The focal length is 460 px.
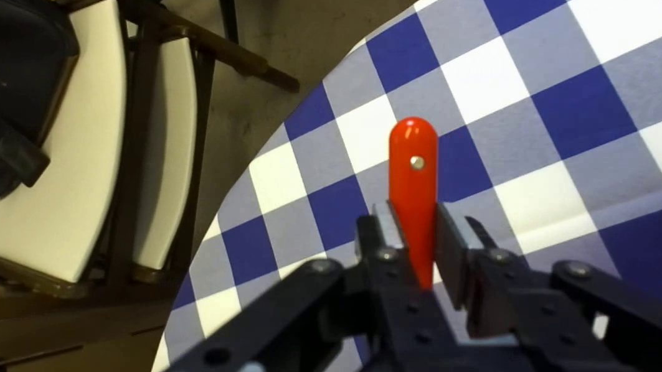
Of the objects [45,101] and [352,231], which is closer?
[352,231]

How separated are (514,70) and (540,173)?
6.6 centimetres

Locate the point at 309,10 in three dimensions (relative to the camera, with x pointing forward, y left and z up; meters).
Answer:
(1.165, 0.054, 0.451)

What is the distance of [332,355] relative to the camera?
121 millimetres

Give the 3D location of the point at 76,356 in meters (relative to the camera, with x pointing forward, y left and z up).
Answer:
(0.815, 0.453, -0.304)

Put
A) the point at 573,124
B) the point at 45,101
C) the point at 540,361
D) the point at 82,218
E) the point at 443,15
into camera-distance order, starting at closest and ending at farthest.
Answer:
1. the point at 540,361
2. the point at 573,124
3. the point at 443,15
4. the point at 82,218
5. the point at 45,101

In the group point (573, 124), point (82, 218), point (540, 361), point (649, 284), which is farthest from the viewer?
point (82, 218)

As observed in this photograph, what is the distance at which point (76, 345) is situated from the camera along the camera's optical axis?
0.792 meters

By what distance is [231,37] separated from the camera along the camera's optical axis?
1197 mm

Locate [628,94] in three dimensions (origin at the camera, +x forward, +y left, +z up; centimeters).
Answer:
(25.5, -16.6, 5.1)

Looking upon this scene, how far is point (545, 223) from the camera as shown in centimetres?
26.6

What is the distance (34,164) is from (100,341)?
0.350 meters

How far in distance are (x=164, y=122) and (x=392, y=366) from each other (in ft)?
2.607

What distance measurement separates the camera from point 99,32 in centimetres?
70.5

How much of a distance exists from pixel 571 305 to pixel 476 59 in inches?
8.85

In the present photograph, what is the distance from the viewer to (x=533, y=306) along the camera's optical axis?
0.100 metres

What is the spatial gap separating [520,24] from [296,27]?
0.967 meters

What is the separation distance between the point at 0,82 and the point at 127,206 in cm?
26.0

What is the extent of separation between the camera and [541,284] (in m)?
0.118

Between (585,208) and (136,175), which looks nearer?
(585,208)

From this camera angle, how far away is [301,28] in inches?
46.09

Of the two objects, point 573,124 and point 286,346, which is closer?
point 286,346

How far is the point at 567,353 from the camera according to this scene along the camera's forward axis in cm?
8.6
